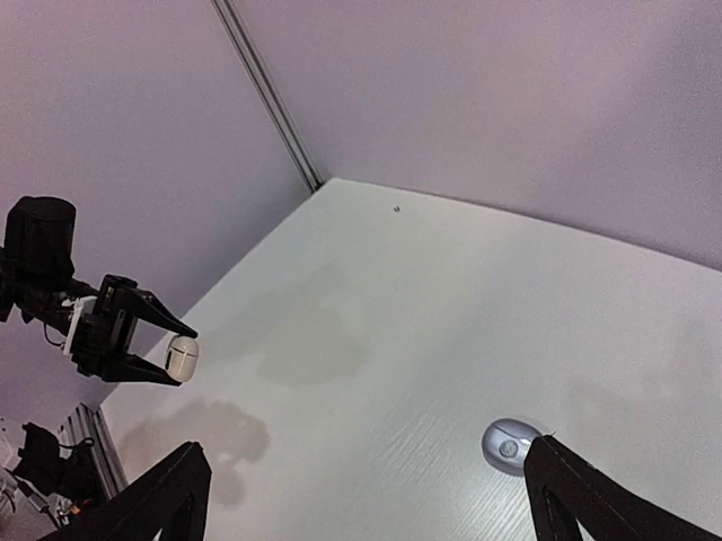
What's the spatial distance between pixel (591, 391) and pixel (481, 503)? [cm] 16.0 centimeters
For this photo, is pixel (481, 503) or pixel (153, 510) closer to the camera? Pixel (153, 510)
Looking at this photo, what's the depth of pixel (591, 391)? [cm] 33.7 centimeters
distance camera pixel (457, 348)
[cm] 43.9 centimeters
